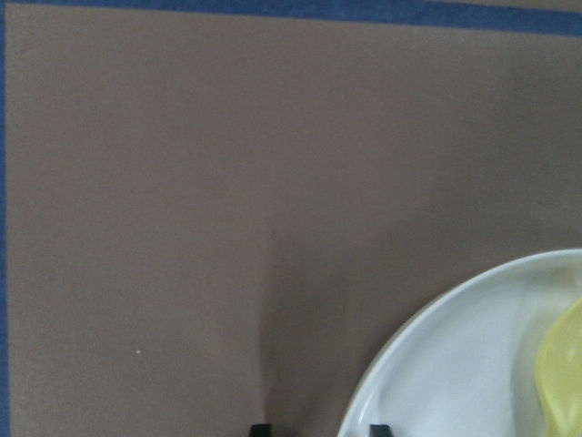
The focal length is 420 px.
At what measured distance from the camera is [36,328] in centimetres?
14.9

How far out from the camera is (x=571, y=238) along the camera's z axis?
0.565 ft

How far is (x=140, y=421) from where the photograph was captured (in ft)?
0.508

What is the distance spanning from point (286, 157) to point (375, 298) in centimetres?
6.4

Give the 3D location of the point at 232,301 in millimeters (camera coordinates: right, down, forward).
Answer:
(-22, 30, 157)

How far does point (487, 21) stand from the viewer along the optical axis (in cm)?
16.5

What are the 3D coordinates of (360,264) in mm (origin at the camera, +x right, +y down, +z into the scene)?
(27, 17, 162)

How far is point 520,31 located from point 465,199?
0.070 meters

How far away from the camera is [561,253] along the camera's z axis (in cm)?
16.1

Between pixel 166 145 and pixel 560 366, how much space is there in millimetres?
170

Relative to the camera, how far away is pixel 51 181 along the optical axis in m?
0.148

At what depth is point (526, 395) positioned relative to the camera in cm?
16.7

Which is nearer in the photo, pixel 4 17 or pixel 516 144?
pixel 4 17

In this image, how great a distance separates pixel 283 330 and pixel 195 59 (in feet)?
0.344

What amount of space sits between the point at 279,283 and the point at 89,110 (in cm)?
9.2

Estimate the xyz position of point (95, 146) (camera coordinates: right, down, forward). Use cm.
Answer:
(-6.9, -2.6, 15.0)

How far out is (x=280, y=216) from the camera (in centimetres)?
15.8

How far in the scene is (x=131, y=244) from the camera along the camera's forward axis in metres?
0.152

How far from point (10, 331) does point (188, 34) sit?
12.3 centimetres
